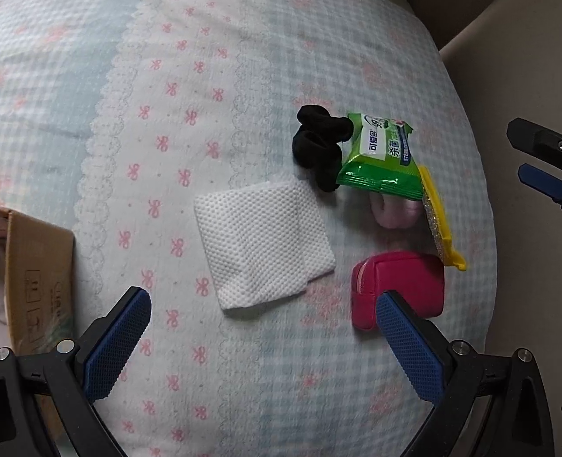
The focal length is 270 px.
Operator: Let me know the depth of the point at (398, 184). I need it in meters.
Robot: Somewhere near 0.210 m.
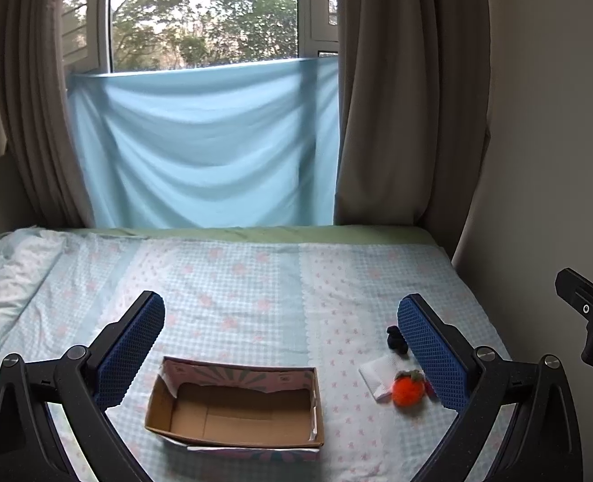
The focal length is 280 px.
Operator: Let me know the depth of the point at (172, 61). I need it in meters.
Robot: Somewhere near 0.884 m.
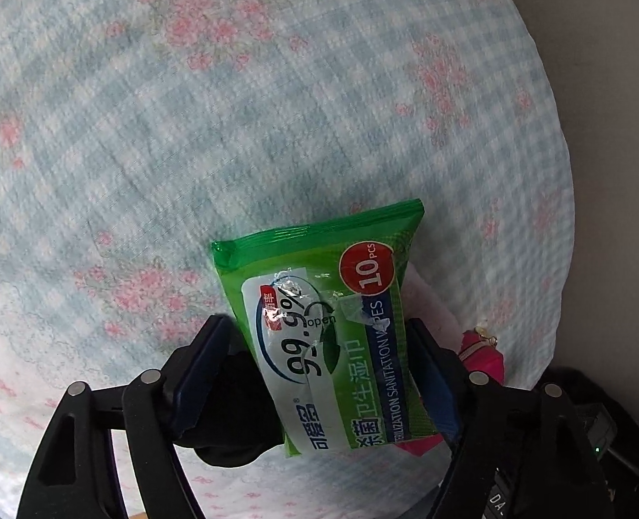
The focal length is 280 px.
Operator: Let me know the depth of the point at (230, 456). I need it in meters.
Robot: Somewhere near 0.103 m.
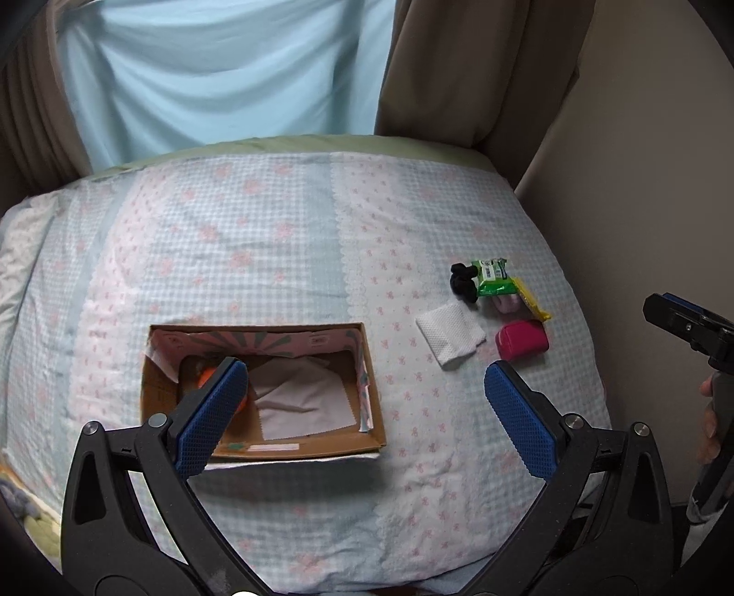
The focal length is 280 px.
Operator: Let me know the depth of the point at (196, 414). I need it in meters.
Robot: Somewhere near 0.073 m.
